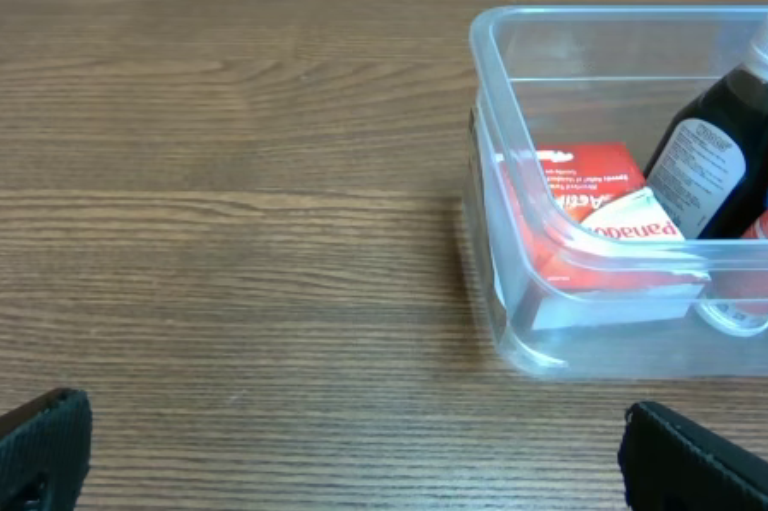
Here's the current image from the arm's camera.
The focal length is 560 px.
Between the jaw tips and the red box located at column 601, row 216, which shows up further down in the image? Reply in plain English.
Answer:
The jaw tips are further down in the image.
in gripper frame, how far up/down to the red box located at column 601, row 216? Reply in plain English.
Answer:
It's 0.032 metres down.
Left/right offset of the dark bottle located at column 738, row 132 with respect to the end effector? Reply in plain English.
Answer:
That's 0.156 metres to the right.
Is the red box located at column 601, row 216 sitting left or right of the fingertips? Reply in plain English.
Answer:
The answer is right.
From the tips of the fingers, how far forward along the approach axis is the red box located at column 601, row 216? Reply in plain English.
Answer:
0.153 metres along the approach axis.
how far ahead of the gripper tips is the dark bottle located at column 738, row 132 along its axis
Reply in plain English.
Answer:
0.148 metres in the pointing direction.
